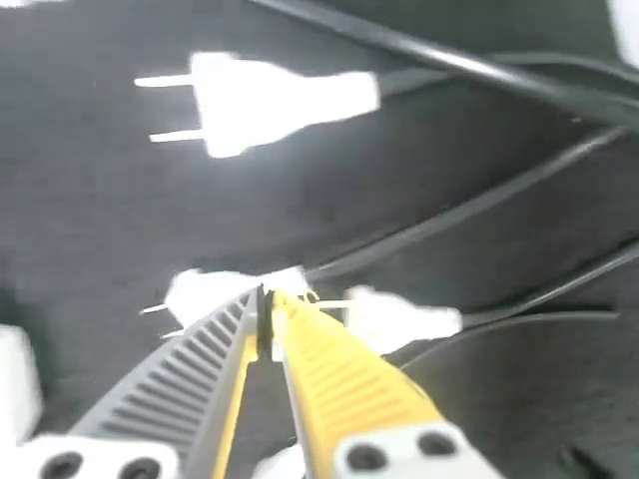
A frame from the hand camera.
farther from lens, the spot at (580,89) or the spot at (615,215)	The spot at (615,215)
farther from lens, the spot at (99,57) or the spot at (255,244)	The spot at (255,244)
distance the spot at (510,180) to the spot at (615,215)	0.038 metres
